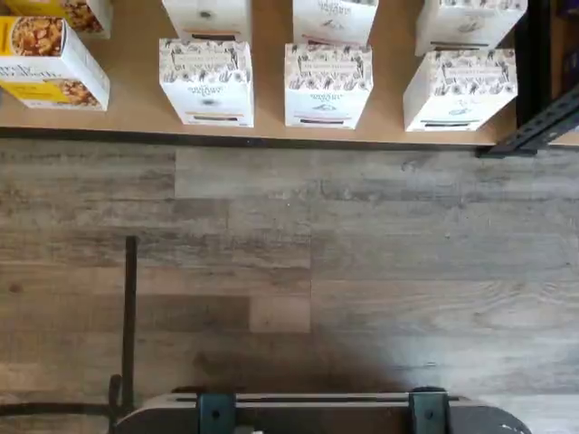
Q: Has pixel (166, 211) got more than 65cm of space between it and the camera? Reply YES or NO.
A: YES.
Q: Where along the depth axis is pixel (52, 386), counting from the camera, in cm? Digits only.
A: 93.0
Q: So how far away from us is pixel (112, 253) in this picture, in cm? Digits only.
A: 96.4
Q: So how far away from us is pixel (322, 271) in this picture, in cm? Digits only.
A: 96.7
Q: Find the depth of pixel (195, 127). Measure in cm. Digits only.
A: 92.4
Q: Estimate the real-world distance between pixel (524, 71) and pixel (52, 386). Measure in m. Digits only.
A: 0.966
